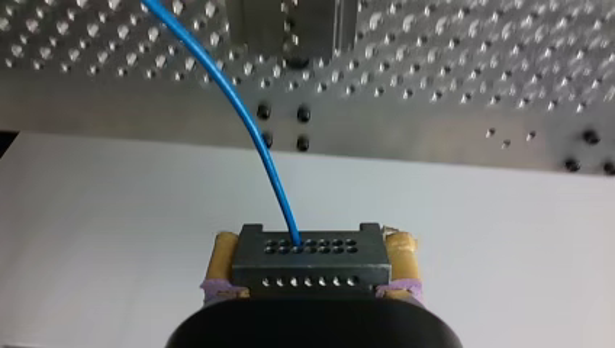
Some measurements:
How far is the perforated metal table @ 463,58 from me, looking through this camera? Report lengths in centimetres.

Roughly 28.2 centimetres.

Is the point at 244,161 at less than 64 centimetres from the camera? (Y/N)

Y.

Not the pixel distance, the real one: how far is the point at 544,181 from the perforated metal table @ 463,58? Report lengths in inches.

Estimated: 5.7 inches.

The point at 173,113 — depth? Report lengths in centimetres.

33.4 centimetres or so.

